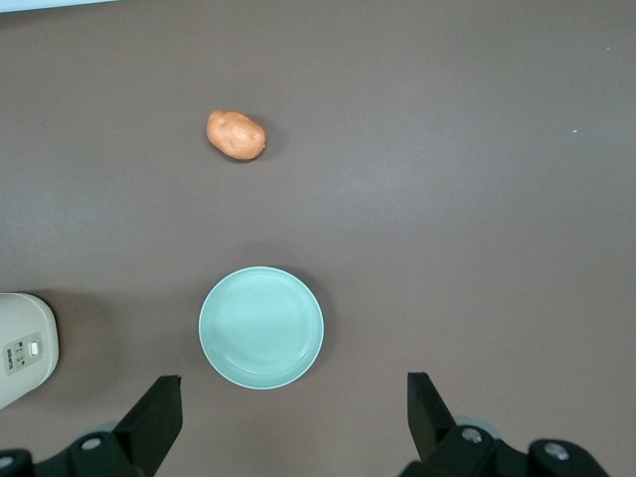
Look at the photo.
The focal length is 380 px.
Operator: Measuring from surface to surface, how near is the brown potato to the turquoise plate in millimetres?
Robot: About 168 mm.
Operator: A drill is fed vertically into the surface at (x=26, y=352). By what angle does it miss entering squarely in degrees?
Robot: About 89°.
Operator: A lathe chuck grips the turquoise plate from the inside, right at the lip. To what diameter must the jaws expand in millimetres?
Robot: About 186 mm.
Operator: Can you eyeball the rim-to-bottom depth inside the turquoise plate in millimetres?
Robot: About 17 mm.
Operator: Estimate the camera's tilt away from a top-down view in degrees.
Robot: About 3°.
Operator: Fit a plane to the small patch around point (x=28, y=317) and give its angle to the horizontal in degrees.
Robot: About 88°.
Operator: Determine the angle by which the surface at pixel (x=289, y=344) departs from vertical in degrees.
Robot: About 88°.
